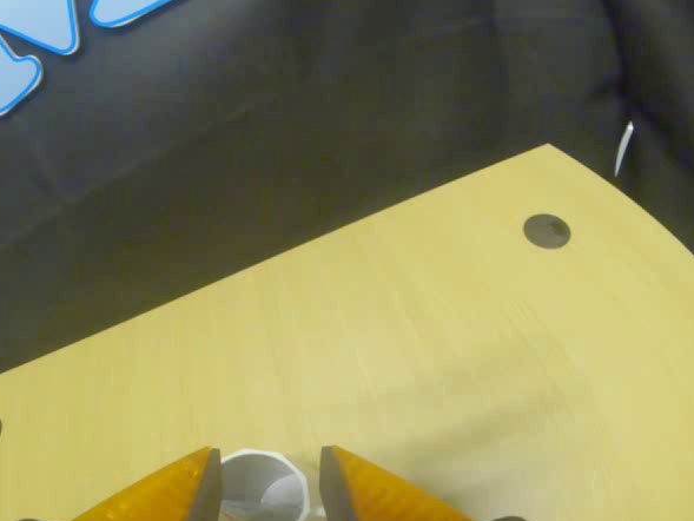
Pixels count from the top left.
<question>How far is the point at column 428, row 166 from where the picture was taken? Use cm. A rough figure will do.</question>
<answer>52</answer>
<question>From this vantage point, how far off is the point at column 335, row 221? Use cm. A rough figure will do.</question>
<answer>53</answer>
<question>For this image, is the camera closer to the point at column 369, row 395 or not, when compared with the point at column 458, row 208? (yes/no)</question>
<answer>Yes.</answer>
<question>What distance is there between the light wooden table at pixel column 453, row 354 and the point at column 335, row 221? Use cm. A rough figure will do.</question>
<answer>27</answer>
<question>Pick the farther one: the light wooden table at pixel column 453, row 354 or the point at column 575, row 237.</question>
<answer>point at column 575, row 237</answer>
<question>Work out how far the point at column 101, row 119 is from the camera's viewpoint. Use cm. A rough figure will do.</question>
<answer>35</answer>
